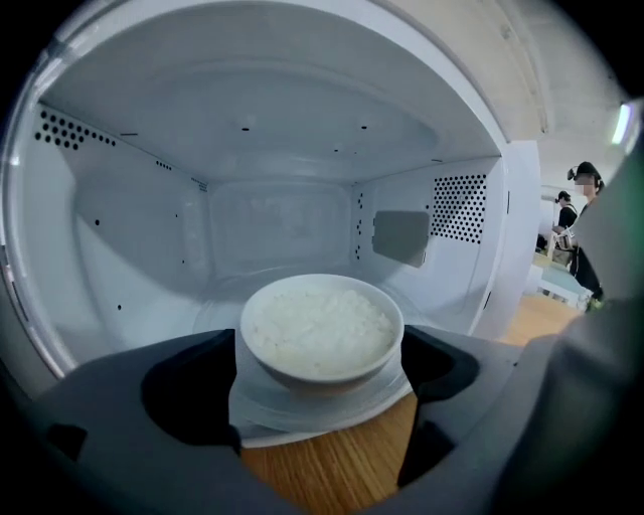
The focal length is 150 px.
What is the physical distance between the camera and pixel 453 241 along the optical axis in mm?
128

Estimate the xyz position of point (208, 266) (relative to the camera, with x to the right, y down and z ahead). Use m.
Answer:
(-0.195, 0.015, 0.225)

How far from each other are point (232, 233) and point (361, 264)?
245mm

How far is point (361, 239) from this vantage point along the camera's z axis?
28.8cm

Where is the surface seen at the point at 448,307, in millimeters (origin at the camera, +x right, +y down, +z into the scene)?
(138, 55, 134)

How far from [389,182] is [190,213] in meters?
0.306

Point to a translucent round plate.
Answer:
[301, 414]

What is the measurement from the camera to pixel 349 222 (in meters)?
0.312

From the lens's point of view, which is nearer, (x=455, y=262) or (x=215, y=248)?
(x=455, y=262)

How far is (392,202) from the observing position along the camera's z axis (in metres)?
0.203

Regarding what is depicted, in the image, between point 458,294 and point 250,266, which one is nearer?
point 458,294

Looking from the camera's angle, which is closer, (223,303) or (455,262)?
(455,262)

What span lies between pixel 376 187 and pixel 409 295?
0.578 feet

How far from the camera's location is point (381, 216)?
23.0 centimetres

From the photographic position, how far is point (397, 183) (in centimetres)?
18.8

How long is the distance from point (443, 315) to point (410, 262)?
0.258 ft

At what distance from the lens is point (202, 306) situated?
0.166 m

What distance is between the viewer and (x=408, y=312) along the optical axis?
16.6 cm
